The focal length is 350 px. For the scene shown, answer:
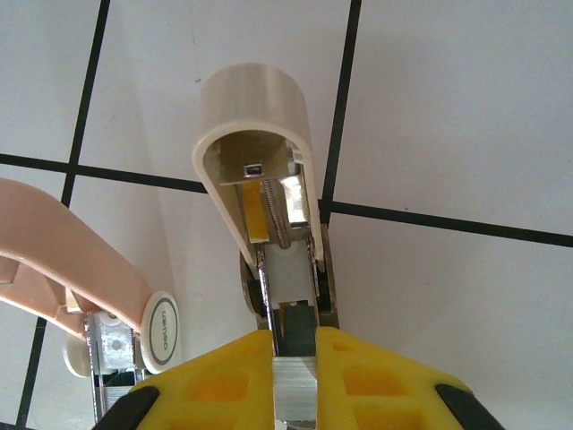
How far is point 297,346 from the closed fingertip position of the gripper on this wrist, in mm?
6

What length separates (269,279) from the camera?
98 mm

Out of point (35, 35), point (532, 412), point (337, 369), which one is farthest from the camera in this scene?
point (35, 35)

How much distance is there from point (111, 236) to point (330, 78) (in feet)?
0.335

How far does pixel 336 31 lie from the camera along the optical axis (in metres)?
0.133

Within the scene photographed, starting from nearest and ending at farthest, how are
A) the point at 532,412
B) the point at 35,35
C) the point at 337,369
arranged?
the point at 337,369
the point at 532,412
the point at 35,35

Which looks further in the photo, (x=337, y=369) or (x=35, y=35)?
(x=35, y=35)

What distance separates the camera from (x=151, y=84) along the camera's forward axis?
0.451 feet

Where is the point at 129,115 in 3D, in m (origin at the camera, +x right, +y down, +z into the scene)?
(-0.061, -0.040, 0.137)

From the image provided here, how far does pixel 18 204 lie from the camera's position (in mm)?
69

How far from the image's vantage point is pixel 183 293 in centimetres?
13.0

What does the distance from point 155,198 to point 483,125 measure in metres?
0.123

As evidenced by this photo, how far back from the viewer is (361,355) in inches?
2.92

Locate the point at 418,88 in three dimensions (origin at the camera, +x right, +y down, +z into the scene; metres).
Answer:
(0.048, -0.048, 0.129)

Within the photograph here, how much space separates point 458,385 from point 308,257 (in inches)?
1.81

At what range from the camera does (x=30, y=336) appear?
13.4 centimetres

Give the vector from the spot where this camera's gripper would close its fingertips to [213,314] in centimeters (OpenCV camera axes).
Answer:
(-2.8, 0.1, 3.5)

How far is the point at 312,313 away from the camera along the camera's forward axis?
0.100 meters

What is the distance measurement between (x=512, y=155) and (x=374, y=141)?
0.048 metres

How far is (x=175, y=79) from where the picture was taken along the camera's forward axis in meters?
0.137

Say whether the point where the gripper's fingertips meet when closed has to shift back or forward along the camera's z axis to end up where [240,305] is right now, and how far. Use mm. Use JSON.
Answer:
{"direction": "forward", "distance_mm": 35}

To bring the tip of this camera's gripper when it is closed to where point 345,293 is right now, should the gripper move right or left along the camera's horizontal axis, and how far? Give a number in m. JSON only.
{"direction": "right", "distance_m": 0.019}

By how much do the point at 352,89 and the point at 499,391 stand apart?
117mm

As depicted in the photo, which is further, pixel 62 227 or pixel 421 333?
pixel 421 333

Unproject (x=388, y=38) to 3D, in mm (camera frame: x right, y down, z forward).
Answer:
(38, -67, 131)

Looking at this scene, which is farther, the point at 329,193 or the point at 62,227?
the point at 329,193

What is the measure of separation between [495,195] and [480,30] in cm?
6.1
